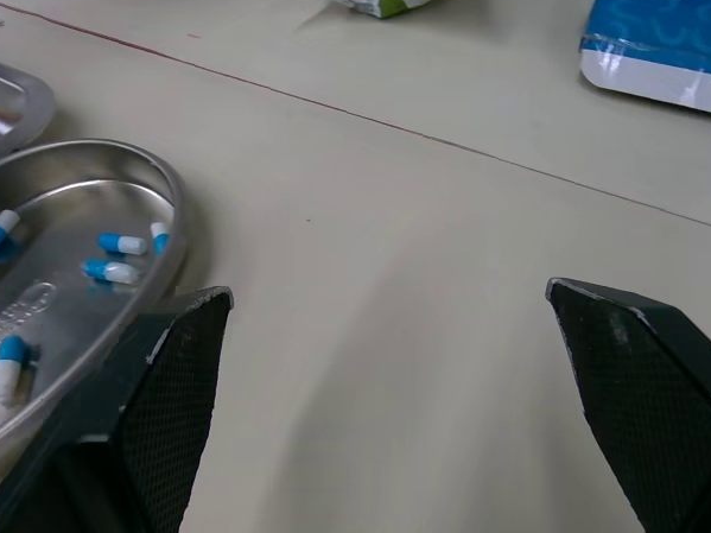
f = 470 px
**Question:** Give me the range from the camera to point [277, 255].
Options: 84.5 cm | 176.8 cm | 40.4 cm | 19.3 cm
**Answer:** 19.3 cm

**Question:** distance from point [277, 255] to point [429, 353]?
Options: 23.1 cm | 40.8 cm | 7.4 cm | 13.1 cm
**Answer:** 7.4 cm

**Question:** Tell me the distance from the camera to point [693, 80].
Options: 25.1 cm | 39.4 cm
**Answer:** 25.1 cm

**Question:** Looking at this photo, would you say point [2, 77] is nearer to the camera than point [359, 318]?
Options: Yes | No
**Answer:** No

**Question:** How far off is point [102, 43] from whoever took this picture?
Options: 52.6 cm | 31.6 cm | 87.6 cm | 19.0 cm
**Answer:** 31.6 cm

